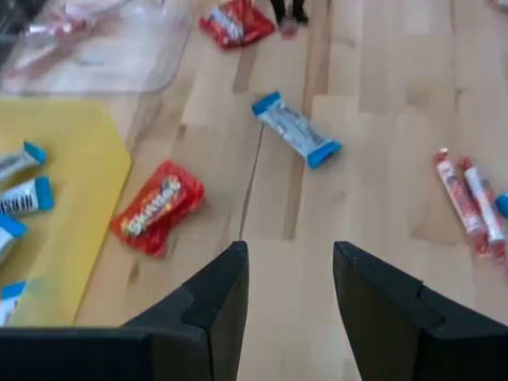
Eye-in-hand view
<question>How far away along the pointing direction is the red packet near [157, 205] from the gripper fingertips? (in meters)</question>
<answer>Estimated 0.175 m.</answer>
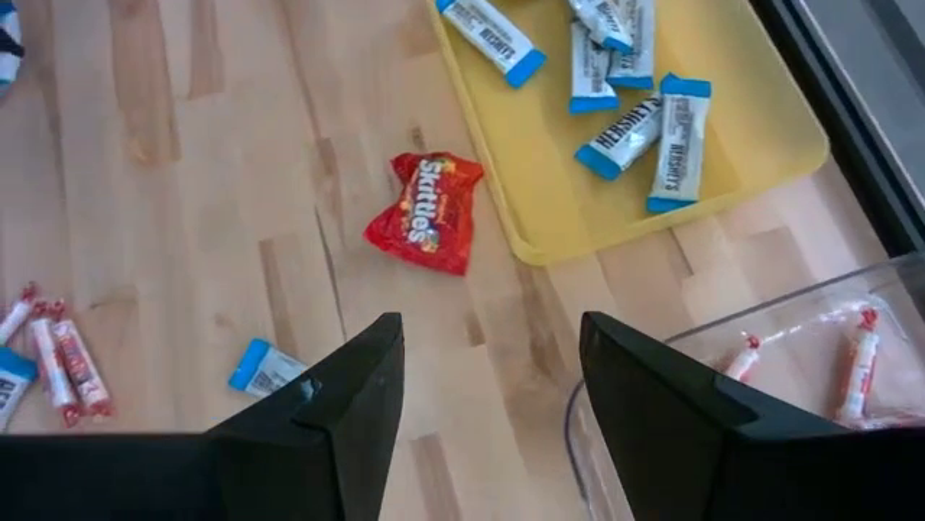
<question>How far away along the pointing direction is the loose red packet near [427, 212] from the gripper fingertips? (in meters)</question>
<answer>Estimated 0.205 m.</answer>
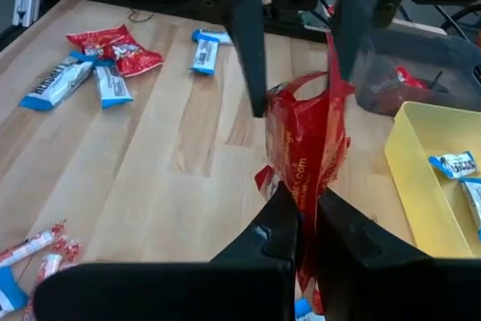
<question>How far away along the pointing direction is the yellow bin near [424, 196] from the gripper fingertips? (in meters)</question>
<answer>Estimated 0.173 m.</answer>
